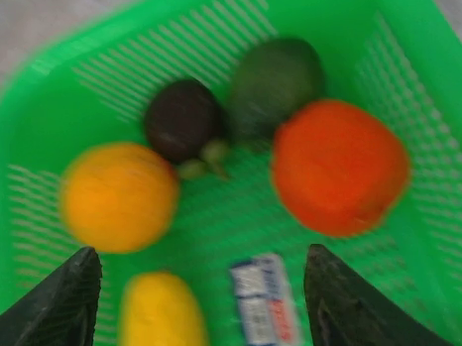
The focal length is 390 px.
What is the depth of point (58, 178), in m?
0.274
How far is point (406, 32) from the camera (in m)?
0.179
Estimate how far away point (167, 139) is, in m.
0.246
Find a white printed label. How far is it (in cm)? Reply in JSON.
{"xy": [262, 301], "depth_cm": 24.3}
